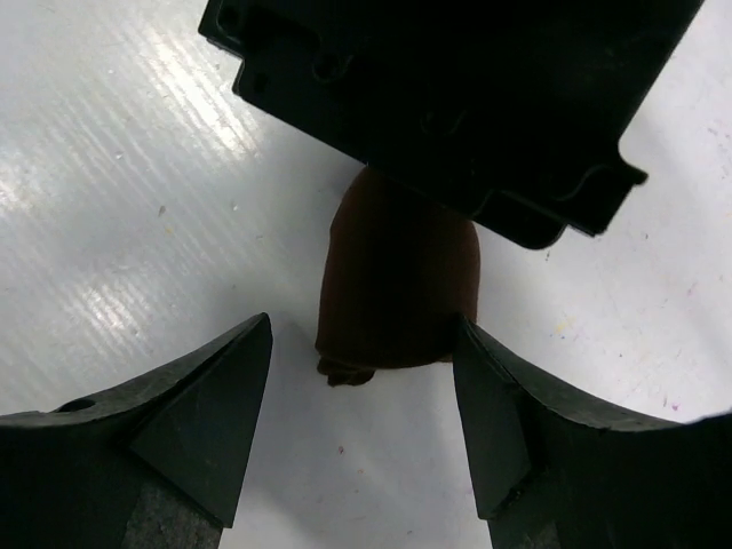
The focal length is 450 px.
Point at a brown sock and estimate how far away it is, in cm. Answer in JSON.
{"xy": [396, 275], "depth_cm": 14.1}
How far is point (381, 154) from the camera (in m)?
0.076
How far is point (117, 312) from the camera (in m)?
0.150
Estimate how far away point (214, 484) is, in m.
0.101
